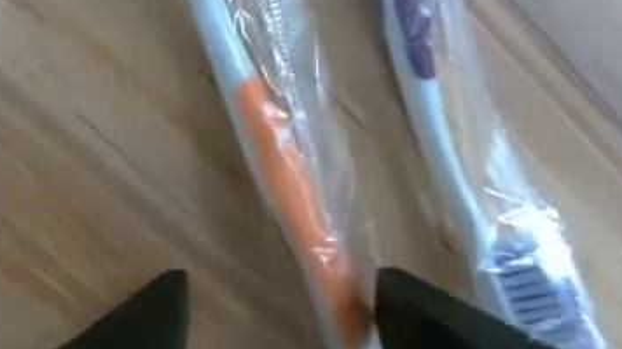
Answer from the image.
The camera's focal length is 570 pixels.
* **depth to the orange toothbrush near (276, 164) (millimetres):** 98
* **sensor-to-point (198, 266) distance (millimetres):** 104
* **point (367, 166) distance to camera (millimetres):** 106
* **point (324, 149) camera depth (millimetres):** 102
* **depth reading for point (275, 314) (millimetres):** 110
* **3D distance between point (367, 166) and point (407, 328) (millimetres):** 30
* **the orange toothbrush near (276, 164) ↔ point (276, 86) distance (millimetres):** 13
